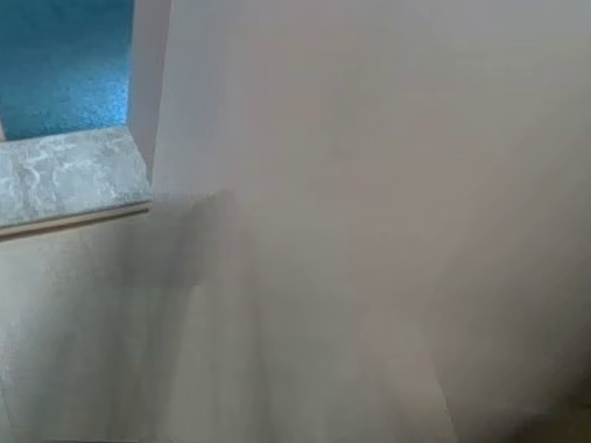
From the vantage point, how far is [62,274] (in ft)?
4.20

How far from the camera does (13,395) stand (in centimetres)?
109.0

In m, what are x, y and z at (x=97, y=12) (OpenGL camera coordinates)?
(-0.523, 0.550, -1.949)

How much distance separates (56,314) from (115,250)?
0.18 metres

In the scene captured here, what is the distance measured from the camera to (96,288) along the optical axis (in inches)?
50.12

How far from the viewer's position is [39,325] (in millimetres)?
1193

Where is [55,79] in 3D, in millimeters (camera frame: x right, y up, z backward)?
(-556, 329, -1692)

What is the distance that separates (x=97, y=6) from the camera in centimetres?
196.9

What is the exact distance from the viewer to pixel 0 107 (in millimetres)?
1581

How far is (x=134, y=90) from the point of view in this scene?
149.5cm

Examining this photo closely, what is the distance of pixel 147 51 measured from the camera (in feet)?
4.38

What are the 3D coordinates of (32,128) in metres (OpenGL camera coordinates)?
(-0.560, 0.199, -1.546)

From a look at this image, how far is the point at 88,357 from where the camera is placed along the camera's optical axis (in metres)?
1.17
